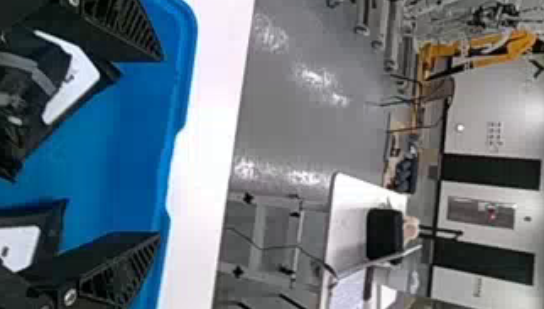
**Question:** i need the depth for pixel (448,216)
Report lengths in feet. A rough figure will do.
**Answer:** Looks like 25 feet.

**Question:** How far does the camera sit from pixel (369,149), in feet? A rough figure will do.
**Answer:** About 13 feet.

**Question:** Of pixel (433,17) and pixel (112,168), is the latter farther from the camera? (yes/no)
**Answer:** No.

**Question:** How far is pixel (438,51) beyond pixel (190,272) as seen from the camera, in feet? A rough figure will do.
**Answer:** About 17 feet further away.

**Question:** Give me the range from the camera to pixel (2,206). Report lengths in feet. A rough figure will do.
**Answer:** Approximately 1 foot.

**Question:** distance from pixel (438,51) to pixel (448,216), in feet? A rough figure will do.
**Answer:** About 12 feet.

